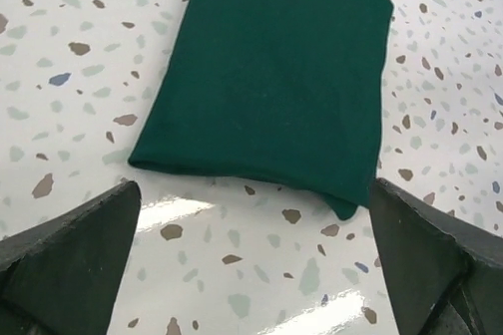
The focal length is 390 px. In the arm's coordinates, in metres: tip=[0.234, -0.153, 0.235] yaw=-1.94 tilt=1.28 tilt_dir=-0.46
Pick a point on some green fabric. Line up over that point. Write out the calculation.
Green fabric: at (267, 98)
Spot straight below the gripper: (187, 250)
Gap right in the image ~ 0.057 m
Gap up in the image ~ 0.133 m
Image right, in the arm's axes = (cos(yaw), sin(yaw)) = (cos(-1.94), sin(-1.94)) = (-0.361, -0.933)
Image up, in the arm's axes = (-sin(yaw), cos(yaw)) = (0.933, -0.361)
Move = gap right * image right + gap up * image up = 0.057 * (-0.361, -0.933) + 0.133 * (0.933, -0.361) = (0.104, -0.101) m
New position = tip + move = (0.234, -0.153) + (0.104, -0.101) = (0.338, -0.254) m
Length of the move = sqrt(0.104**2 + (-0.101)**2) = 0.145 m
Lined up to begin with (within 0.02 m)? 0.145 >= 0.02, so no
